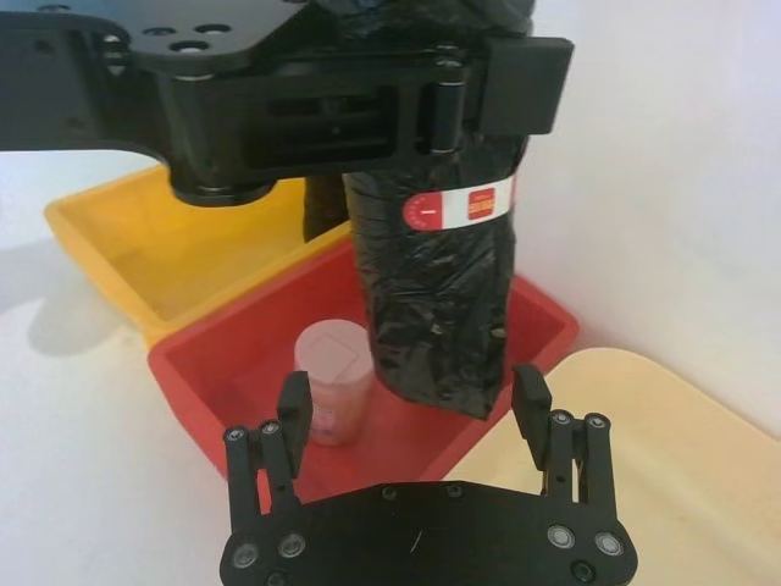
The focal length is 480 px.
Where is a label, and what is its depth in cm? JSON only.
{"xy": [457, 208], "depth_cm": 13.2}
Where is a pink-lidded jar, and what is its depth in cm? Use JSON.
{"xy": [332, 348], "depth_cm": 28.9}
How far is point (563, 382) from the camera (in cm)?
31.7
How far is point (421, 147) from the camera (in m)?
0.104
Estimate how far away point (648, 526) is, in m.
0.314
